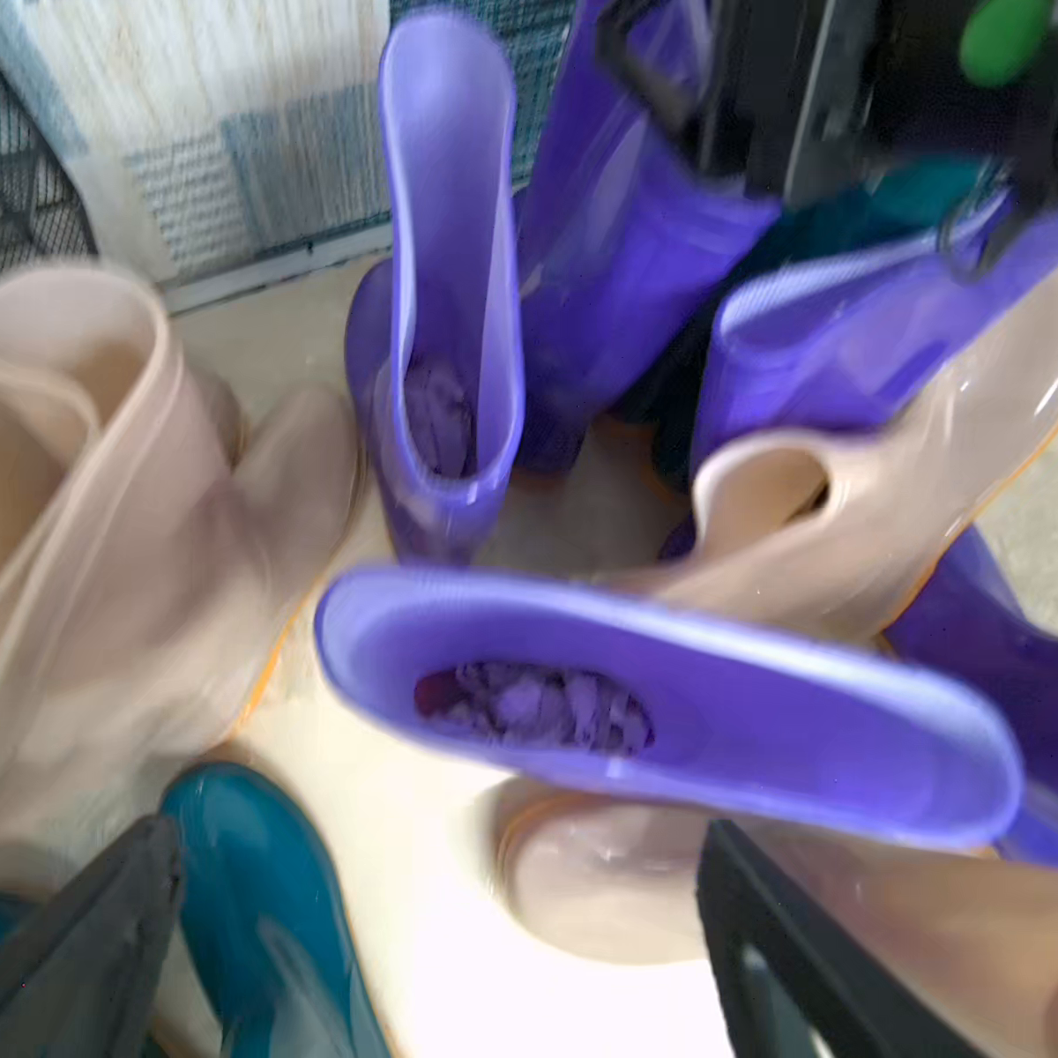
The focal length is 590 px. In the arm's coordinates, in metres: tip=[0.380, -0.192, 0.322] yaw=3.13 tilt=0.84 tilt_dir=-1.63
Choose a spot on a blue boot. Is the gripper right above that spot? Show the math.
Blue boot: pixel (267, 935)
Spot straight below the gripper: (417, 780)
Gap right in the picture ≈ -0.077 m
Gap up in the picture ≈ -0.067 m
Picture right, in the arm's axes = (cos(yaw), sin(yaw)) = (cos(3.13), sin(3.13)) = (-1.000, 0.012)
Picture up, in the arm's axes = (-sin(yaw), cos(yaw)) = (-0.012, -1.000)
Move = gap right × picture right + gap up × picture up = -0.077 × (-1.000, 0.012) + (-0.067) × (-0.012, -1.000) = (0.078, 0.066) m
New position = tip + move = (0.380, -0.192) + (0.078, 0.066) = (0.458, -0.126) m
Length of the move = √(0.078² + 0.066²) = 0.102 m
Lined up (within 0.02 m)? 0.102 ≥ 0.02, so no
